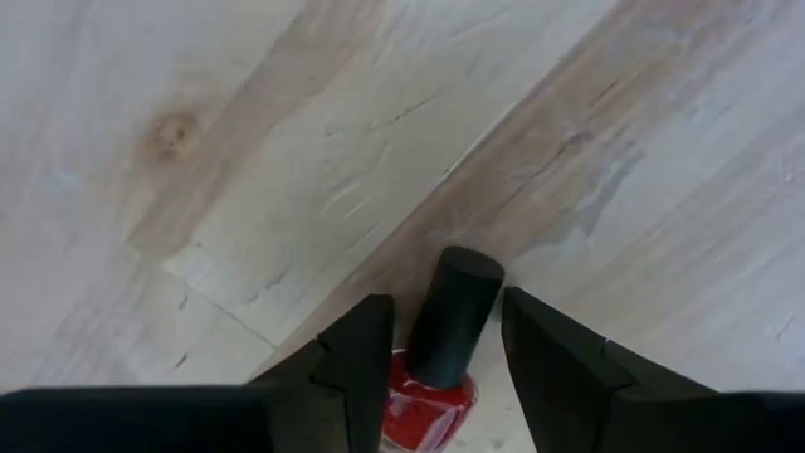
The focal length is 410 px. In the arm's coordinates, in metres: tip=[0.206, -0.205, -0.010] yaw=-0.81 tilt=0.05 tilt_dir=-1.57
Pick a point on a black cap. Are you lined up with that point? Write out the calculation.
Black cap: at (453, 313)
Spot straight below the gripper: (443, 301)
Gap right in the picture ~ 0.001 m
Gap up in the picture ~ 0.004 m
Picture right, in the arm's axes = (cos(yaw), sin(yaw)) = (cos(-0.81), sin(-0.81)) = (0.689, -0.724)
Picture up, in the arm's axes = (-sin(yaw), cos(yaw)) = (0.724, 0.689)
Move = gap right * picture right + gap up * picture up = 0.001 * (0.689, -0.724) + 0.004 * (0.724, 0.689) = (0.004, 0.002) m
Target = tip + move = (0.206, -0.205) + (0.004, 0.002) = (0.210, -0.203) m
Length of the move = sqrt(0.004**2 + 0.002**2) = 0.004 m
Lined up (within 0.02 m)? 0.004 < 0.02, so yes
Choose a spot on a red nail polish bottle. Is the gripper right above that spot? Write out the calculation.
Red nail polish bottle: at (425, 402)
Spot straight below the gripper: (443, 301)
Gap right in the picture ~ -0.006 m
Gap up in the picture ~ -0.021 m
Picture right, in the arm's axes = (cos(yaw), sin(yaw)) = (cos(-0.81), sin(-0.81)) = (0.689, -0.724)
Picture up, in the arm's axes = (-sin(yaw), cos(yaw)) = (0.724, 0.689)
Move = gap right * picture right + gap up * picture up = -0.006 * (0.689, -0.724) + (-0.021) * (0.724, 0.689) = (-0.019, -0.010) m
Target = tip + move = (0.206, -0.205) + (-0.019, -0.010) = (0.187, -0.215) m
Length of the move = sqrt((-0.019)**2 + (-0.010)**2) = 0.021 m
Lined up (within 0.02 m)? 0.021 >= 0.02, so no
